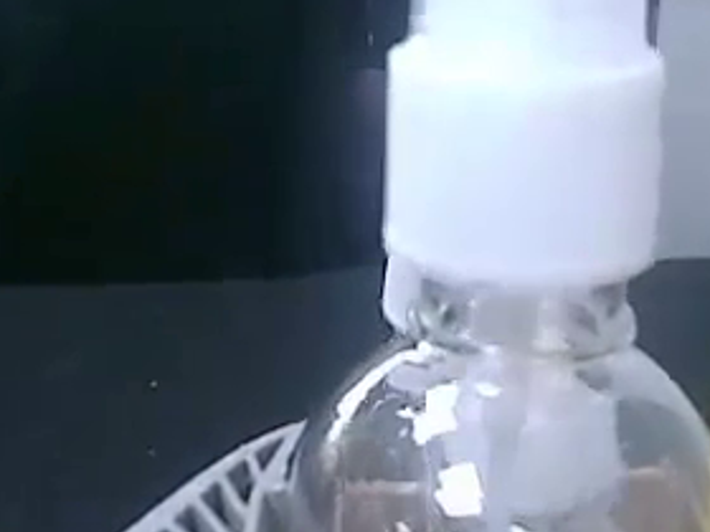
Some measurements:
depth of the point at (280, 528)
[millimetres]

The point at (280, 528) is at a depth of 111 mm.

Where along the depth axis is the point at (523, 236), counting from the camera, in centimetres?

In camera coordinates, the point at (523, 236) has a depth of 9.3 cm.

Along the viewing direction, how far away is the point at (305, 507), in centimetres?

In camera coordinates, the point at (305, 507) has a depth of 10.9 cm.

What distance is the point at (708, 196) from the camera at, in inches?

From the lens, the point at (708, 196) is about 64.4 in away.

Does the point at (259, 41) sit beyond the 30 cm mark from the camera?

Yes

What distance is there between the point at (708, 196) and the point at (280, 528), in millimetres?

The straight-line distance between the point at (708, 196) and the point at (280, 528) is 1616 mm.

